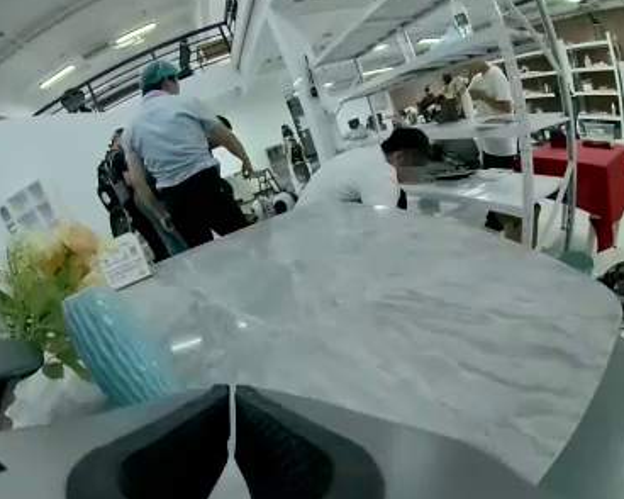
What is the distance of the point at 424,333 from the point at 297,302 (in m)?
0.133

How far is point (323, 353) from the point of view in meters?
0.204

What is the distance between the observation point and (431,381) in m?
0.160

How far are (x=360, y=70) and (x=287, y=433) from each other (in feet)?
10.477

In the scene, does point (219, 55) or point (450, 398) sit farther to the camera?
point (219, 55)

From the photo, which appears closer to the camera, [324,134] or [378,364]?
[378,364]

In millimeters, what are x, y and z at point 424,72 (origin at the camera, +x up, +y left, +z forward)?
(1176, -822, 1587)

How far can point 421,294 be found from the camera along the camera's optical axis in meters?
0.244

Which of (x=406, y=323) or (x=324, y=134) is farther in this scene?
(x=324, y=134)

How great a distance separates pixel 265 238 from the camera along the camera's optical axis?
517 millimetres

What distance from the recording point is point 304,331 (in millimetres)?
234

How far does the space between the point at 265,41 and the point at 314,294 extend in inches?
151.38

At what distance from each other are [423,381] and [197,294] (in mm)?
317

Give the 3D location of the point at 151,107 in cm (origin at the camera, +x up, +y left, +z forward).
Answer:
(68.4, 69.8, 95.0)

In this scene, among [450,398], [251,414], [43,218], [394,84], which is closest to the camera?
[251,414]

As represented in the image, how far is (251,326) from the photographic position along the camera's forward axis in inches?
10.13

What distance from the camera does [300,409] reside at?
0.273 feet

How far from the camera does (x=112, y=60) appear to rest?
3275 millimetres

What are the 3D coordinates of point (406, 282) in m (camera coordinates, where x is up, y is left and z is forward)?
(-0.033, -0.097, 0.268)

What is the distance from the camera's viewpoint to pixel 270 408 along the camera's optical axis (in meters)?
0.082

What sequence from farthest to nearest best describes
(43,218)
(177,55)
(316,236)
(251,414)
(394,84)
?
(177,55)
(43,218)
(394,84)
(316,236)
(251,414)

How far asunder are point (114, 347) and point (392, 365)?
19.1cm

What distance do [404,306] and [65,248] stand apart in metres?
0.320
